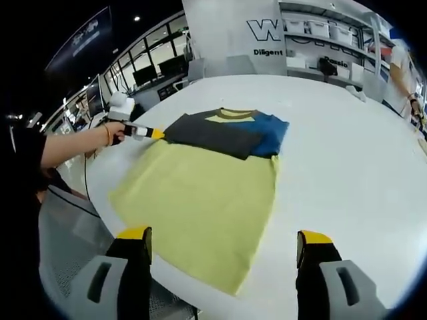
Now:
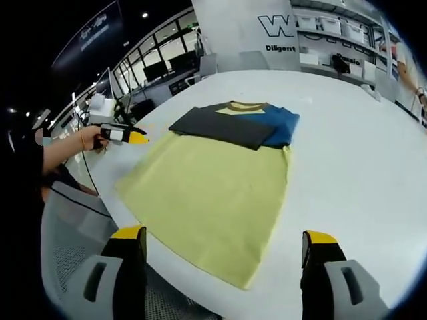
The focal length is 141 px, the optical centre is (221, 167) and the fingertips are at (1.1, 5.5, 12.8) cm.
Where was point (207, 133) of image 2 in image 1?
[197, 142]
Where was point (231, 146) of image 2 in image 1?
[220, 155]
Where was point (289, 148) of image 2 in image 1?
[277, 157]
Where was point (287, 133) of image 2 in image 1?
[276, 141]
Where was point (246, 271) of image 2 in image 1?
[236, 278]
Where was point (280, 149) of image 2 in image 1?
[269, 159]
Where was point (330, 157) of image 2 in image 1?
[316, 162]
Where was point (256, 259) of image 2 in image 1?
[245, 267]
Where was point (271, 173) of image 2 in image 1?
[258, 180]
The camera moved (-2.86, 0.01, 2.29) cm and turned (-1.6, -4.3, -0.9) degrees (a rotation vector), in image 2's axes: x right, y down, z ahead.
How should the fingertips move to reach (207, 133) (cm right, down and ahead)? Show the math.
In image 1: (197, 142)
Lens distortion: small
Without the rotation = (197, 142) rotated by (1.6, 4.3, 0.9) degrees = (208, 138)
Parallax in y = 138 - 133 = 5 px, too small to triangulate
Depth by eye ≈ 33.9 cm
Right of the camera = (x - centre x) * depth / focal length = (207 - 221) * 33.9 / 141 = -3.4 cm
Down from the camera = (y - centre y) * depth / focal length = (133 - 167) * 33.9 / 141 = -8.2 cm
Offset = (right, down, depth) - fingertips = (-3.4, -8.2, 33.9) - (1.1, 5.5, 12.8) = (-4.5, -13.7, 21.1) cm
Between the fingers? no
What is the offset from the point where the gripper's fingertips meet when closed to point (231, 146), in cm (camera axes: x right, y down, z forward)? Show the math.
In image 1: (220, 155)
Lens distortion: small
Without the rotation = (220, 155) rotated by (1.6, 4.3, 0.9) degrees = (231, 151)
Parallax in y = 151 - 146 = 5 px, too small to triangulate
Depth by eye ≈ 29.5 cm
Right of the camera = (x - centre x) * depth / focal length = (231 - 221) * 29.5 / 141 = 2.1 cm
Down from the camera = (y - centre y) * depth / focal length = (146 - 167) * 29.5 / 141 = -4.4 cm
Offset = (right, down, depth) - fingertips = (2.1, -4.4, 29.5) - (1.1, 5.5, 12.8) = (1.0, -9.9, 16.7) cm
Between the fingers? no
